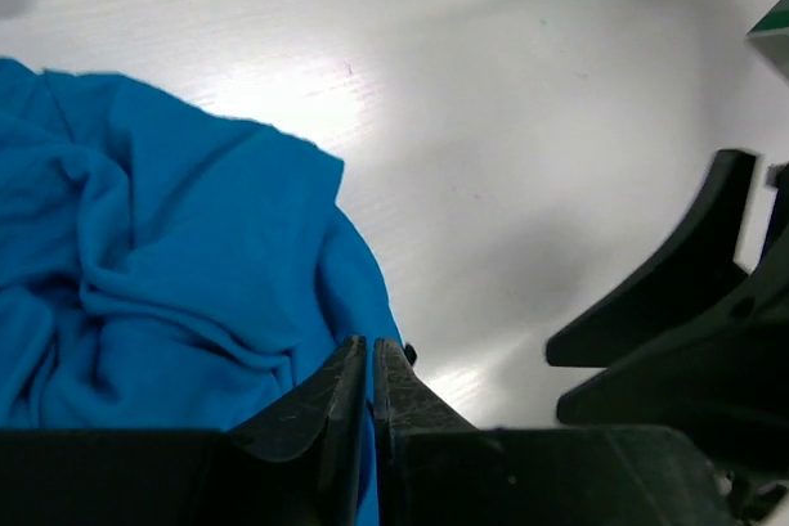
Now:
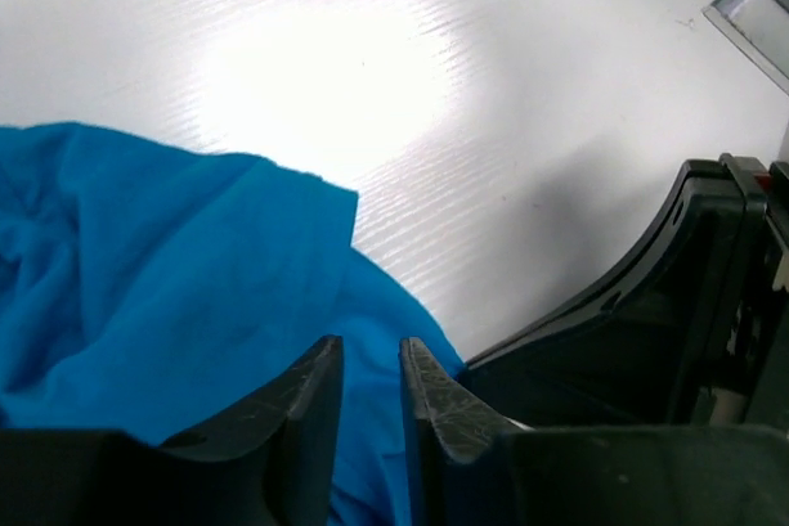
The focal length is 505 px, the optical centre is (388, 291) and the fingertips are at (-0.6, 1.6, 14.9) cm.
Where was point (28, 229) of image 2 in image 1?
[93, 153]
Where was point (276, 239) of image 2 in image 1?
[281, 188]
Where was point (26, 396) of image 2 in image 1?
[115, 271]
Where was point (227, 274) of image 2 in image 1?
[247, 210]
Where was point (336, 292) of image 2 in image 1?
[322, 237]
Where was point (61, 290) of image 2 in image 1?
[124, 201]
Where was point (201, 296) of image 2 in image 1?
[230, 222]
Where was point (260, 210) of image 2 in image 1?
[269, 163]
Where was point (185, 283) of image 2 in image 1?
[219, 210]
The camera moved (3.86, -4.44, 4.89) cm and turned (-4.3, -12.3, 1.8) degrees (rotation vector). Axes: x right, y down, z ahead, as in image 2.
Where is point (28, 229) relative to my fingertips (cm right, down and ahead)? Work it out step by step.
Match in image 1: (93, 153)
Lens distortion: small
Corrected for the turn = (93, 153) rotated by (4.3, 12.3, -1.8) degrees = (215, 134)
Disparity in x = 215 - 28 = 187 px
Pixels from centre = 215 - 388 = -173 px
Depth = (focal length · move right - pixels from centre · move ahead) / disparity = (505 · 3.86 - (-173) · 4.89) / 187 = (1949.3 - (-845.97)) / 187 = 2795.27 / 187 = 14.9 cm
Right of the camera = (x - centre x) · depth / focal length = (28 - 388) · 14.9 / 505 = -10.6 cm
Down from the camera = (y - centre y) · depth / focal length = (229 - 291) · 14.9 / 505 = -1.8 cm
Offset = (right, down, depth) - fingertips = (-10.6, -1.8, 14.9) - (-0.6, 1.6, 14.9) = (-10.0, -3.4, 0.0) cm
Between the fingers? no
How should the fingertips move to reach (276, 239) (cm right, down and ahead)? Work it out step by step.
Match in image 1: (281, 188)
Lens distortion: small
Corrected for the turn = (281, 188) rotated by (4.3, 12.3, -1.8) degrees = (386, 152)
Disparity in x = 386 - 276 = 110 px
Pixels from centre = 386 - 388 = -2 px
Depth = (focal length · move right - pixels from centre · move ahead) / disparity = (505 · 3.86 - (-2) · 4.89) / 110 = (1949.3 - (-9.78)) / 110 = 1959.08 / 110 = 17.8 cm
Right of the camera = (x - centre x) · depth / focal length = (276 - 388) · 17.8 / 505 = -3.9 cm
Down from the camera = (y - centre y) · depth / focal length = (239 - 291) · 17.8 / 505 = -1.8 cm
Offset = (right, down, depth) - fingertips = (-3.9, -1.8, 17.8) - (-0.6, 1.6, 14.9) = (-3.3, -3.4, 2.9) cm
Between the fingers? no
